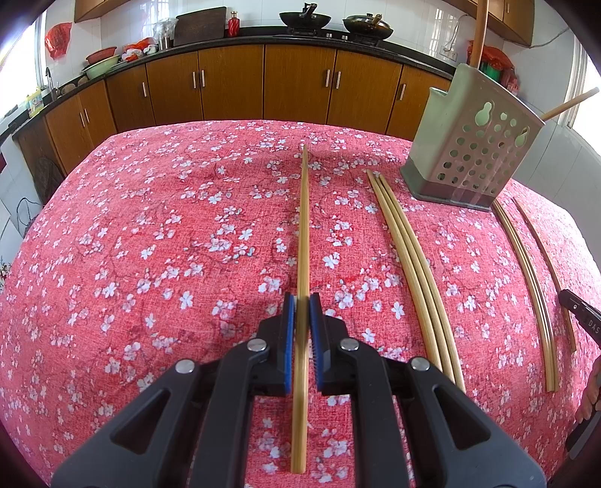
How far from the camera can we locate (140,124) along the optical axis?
1116 mm

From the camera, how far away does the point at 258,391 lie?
2.53 inches

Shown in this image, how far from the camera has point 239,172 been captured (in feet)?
0.64

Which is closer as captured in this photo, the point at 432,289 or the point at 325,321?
the point at 325,321

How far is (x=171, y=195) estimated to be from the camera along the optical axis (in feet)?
0.56

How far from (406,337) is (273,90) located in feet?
4.24

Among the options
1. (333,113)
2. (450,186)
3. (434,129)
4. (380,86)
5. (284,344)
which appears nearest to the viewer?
(284,344)

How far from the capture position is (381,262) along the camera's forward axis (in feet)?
0.48

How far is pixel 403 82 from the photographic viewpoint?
935 mm

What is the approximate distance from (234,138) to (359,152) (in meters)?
0.14

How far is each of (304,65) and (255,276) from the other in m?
1.23

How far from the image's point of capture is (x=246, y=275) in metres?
0.13

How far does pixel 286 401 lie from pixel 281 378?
0.135 ft

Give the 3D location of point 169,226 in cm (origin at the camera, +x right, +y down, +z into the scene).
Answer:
(-9.5, -1.4, 15.0)

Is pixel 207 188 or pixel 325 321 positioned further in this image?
pixel 207 188

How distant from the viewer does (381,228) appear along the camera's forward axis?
0.17 m

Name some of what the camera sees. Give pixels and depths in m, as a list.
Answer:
- grey-green perforated utensil holder (473, 154): 0.153 m
- red floral tablecloth (157, 240): 0.141 m
- brown cabinets (229, 86): 1.005 m
- pale bamboo chopstick (305, 225): 0.155 m

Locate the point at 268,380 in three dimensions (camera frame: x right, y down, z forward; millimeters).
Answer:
(-10, 43, 65)
